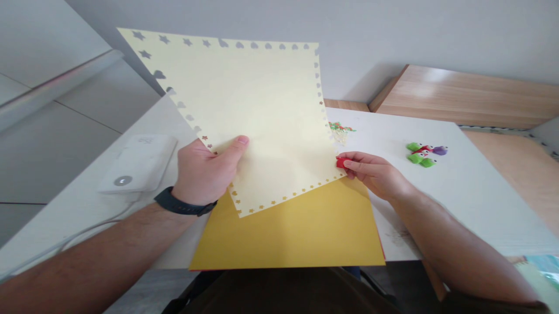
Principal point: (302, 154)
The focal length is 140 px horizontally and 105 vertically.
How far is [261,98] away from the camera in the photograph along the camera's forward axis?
210mm

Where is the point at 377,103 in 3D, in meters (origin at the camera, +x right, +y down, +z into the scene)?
(0.480, -0.438, 0.874)

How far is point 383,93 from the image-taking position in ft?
2.692

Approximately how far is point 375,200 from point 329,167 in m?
0.142

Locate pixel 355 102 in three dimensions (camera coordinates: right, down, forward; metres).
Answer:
(0.374, -0.491, 0.969)

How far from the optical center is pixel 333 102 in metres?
0.973

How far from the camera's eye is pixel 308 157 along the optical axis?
0.249 m

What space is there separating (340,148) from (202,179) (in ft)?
0.998

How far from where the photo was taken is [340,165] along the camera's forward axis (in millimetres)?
278

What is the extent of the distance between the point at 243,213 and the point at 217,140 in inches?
5.75

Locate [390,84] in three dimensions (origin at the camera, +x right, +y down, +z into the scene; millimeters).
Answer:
(498, -526, 769)

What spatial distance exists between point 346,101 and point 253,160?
39.17 inches

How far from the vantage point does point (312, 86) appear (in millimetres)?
229

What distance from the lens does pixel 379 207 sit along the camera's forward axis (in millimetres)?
283

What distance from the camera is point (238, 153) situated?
19.8 cm

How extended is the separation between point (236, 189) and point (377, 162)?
23.8cm

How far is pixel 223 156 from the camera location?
18.3cm

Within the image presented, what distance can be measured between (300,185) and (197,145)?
0.558ft
